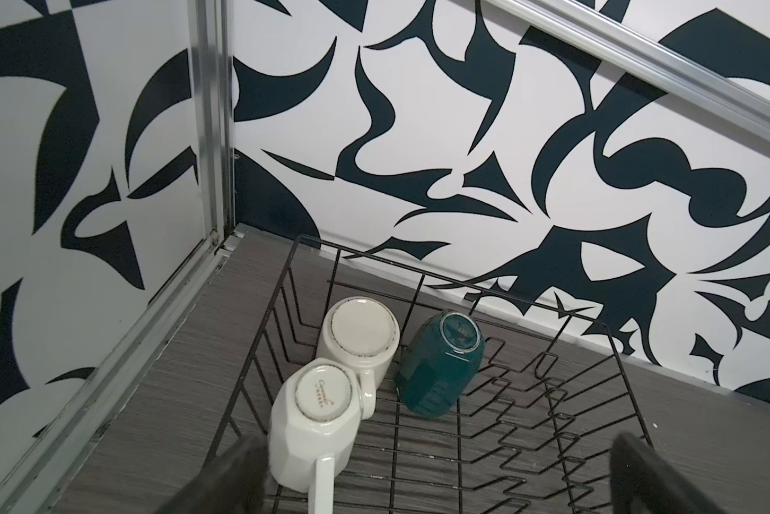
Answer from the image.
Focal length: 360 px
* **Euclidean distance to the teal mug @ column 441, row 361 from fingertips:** 10.9 in.
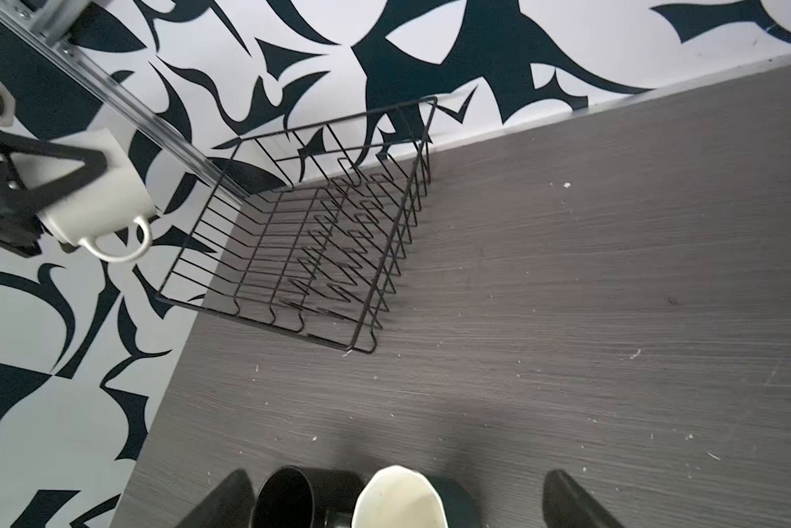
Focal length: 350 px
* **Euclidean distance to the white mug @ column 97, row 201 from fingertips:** 14.6 in.
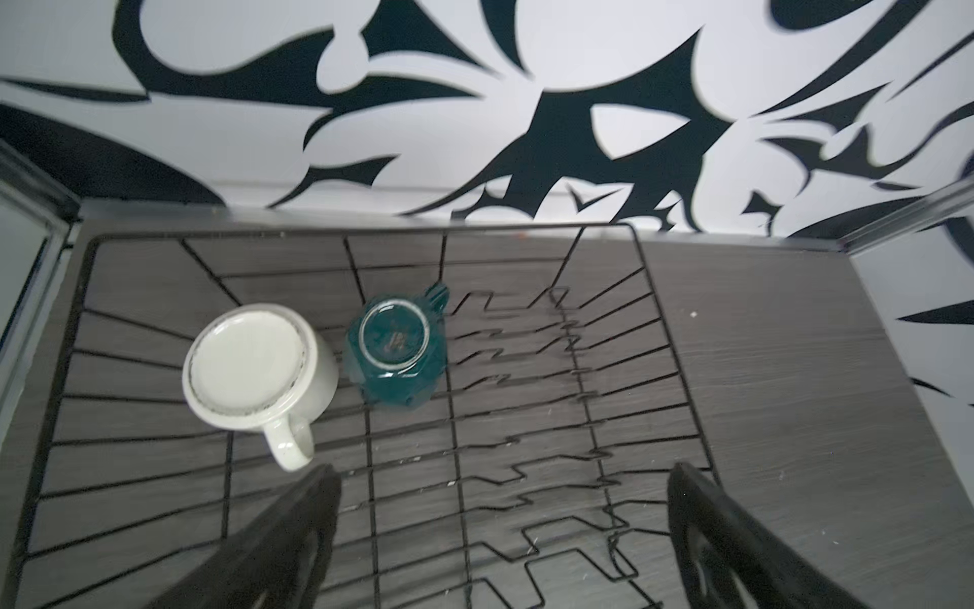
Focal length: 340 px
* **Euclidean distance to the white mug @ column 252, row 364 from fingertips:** 8.5 in.
